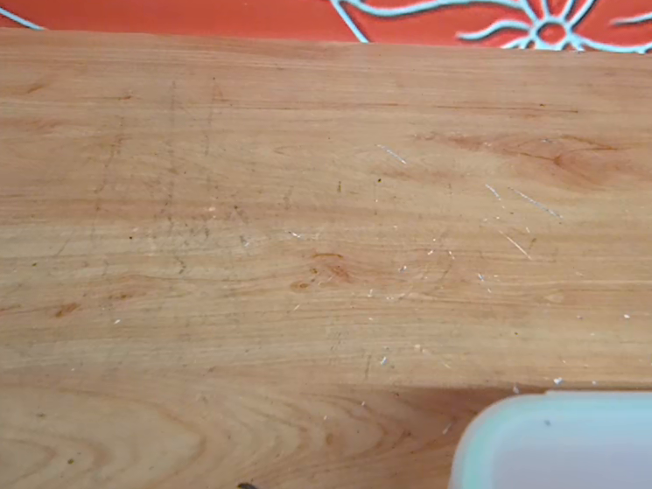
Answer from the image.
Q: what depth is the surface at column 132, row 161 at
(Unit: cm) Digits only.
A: 34.4
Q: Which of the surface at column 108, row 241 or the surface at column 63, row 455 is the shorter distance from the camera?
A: surface at column 63, row 455
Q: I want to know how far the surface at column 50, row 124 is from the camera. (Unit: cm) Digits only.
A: 37.3
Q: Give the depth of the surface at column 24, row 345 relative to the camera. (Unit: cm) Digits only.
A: 24.8
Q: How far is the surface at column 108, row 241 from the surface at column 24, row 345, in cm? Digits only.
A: 6.3
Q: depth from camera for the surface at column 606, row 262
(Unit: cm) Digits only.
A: 27.8
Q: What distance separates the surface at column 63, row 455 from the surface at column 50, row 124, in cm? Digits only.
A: 22.2
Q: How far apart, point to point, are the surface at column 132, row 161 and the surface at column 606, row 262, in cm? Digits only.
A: 26.0
